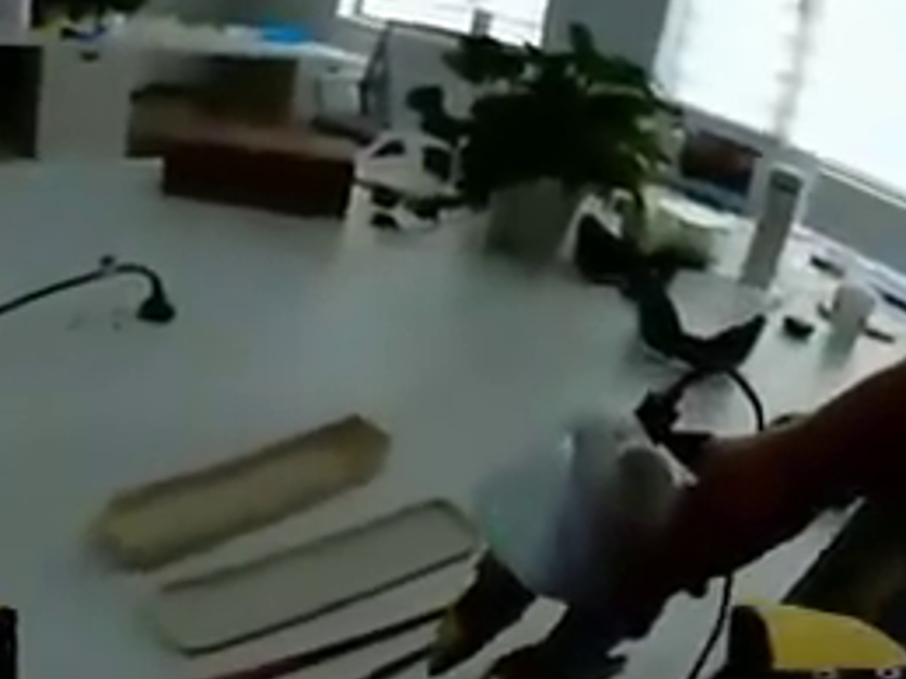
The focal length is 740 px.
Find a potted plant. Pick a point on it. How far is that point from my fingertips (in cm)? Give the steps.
Where the fingertips would meet: at (389, 565), depth ≈ 12.4 cm
Potted plant: at (554, 127), depth ≈ 110.3 cm
Forward = object depth − fingertip depth = 110.3 − 12.4 = 97.9 cm
Right of the fingertips ≈ 23.3 cm
Down from the fingertips ≈ -28.3 cm
Straight-line distance = √(forward² + right² + down²) = √(97.9² + 23.3² + (-28.3)²) = 104.5 cm
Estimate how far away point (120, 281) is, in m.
0.792
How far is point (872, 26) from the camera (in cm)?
213.9
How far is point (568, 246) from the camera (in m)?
1.200
